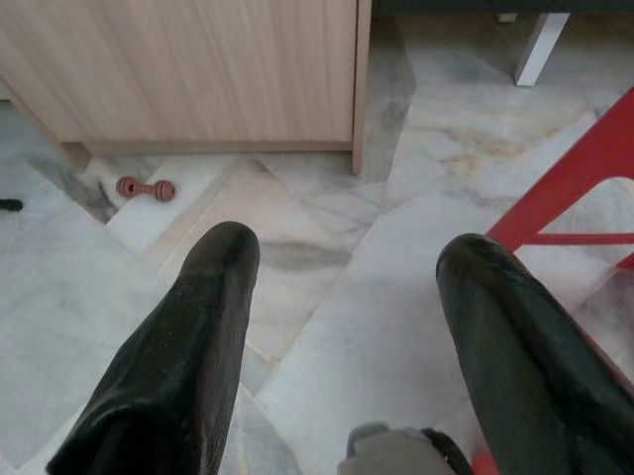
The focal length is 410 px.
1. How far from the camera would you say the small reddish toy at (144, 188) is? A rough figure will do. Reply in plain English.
Maybe 79 cm.
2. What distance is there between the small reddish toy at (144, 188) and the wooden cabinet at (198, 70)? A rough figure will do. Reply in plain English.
29 cm
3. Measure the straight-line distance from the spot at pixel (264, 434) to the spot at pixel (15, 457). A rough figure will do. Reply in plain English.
Just about 36 cm.
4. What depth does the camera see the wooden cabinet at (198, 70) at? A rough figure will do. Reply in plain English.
61 cm.
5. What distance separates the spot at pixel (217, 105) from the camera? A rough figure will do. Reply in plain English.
Somewhere near 67 cm.
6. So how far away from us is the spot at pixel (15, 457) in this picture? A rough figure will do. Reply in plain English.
Looks like 58 cm.
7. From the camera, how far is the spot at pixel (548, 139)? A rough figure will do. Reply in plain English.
The spot at pixel (548, 139) sits about 84 cm away.
